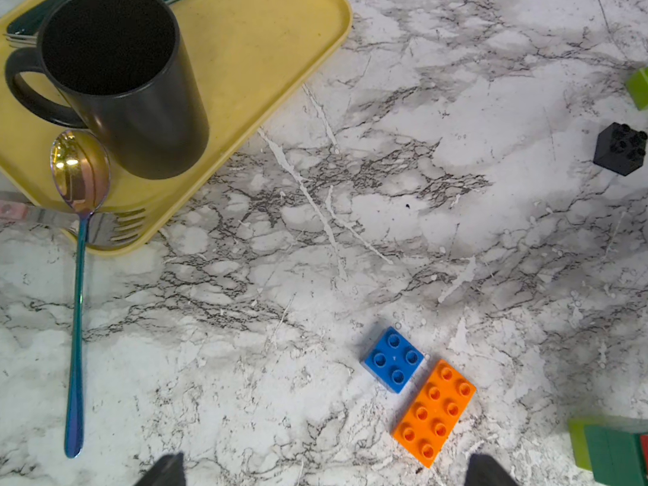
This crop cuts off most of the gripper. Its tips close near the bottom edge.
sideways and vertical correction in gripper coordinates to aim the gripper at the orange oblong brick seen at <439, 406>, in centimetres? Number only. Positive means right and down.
(8.3, 12.8)
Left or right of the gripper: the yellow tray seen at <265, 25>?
left
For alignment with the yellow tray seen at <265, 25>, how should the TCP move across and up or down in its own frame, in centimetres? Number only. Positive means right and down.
(-4.8, -9.4)
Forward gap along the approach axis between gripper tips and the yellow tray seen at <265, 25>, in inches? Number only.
13.2
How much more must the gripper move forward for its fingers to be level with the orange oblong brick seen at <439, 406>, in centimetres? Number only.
13.9
